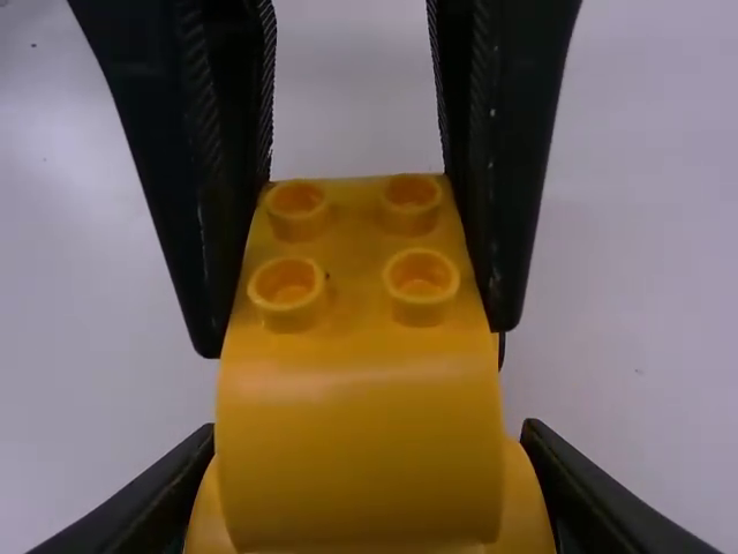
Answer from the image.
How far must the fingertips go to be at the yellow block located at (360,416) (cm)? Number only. 4.2
